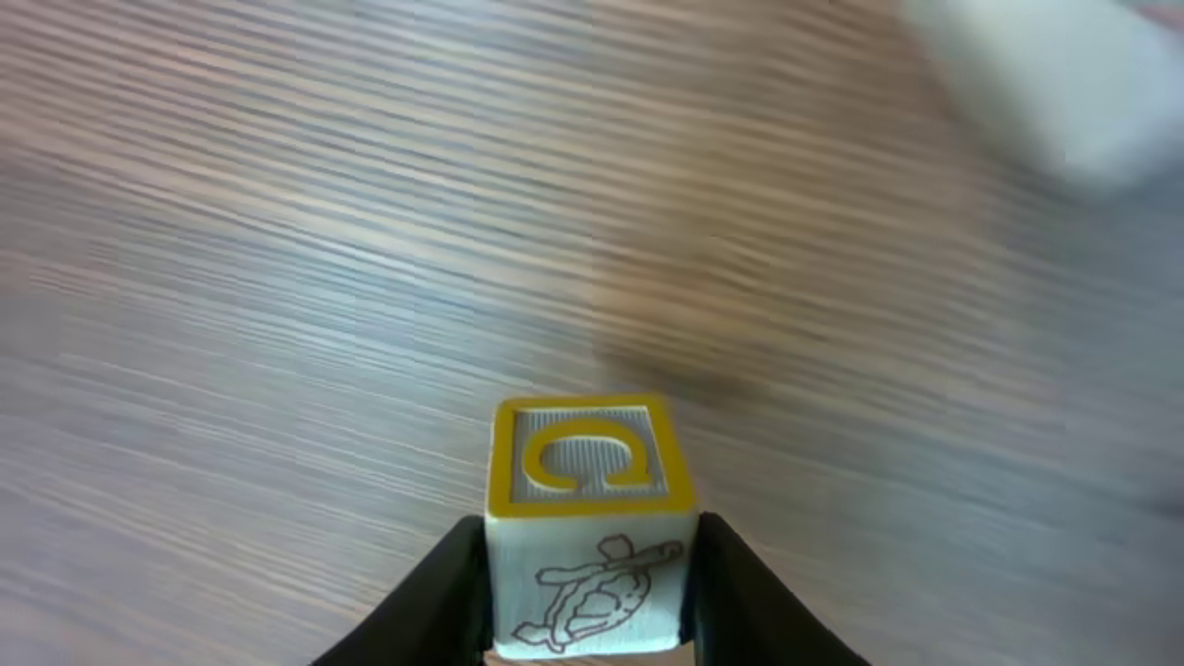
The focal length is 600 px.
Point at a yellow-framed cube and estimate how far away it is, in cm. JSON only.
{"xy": [592, 470], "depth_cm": 8.9}
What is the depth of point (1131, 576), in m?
0.129
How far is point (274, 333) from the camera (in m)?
0.148
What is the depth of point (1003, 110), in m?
0.090
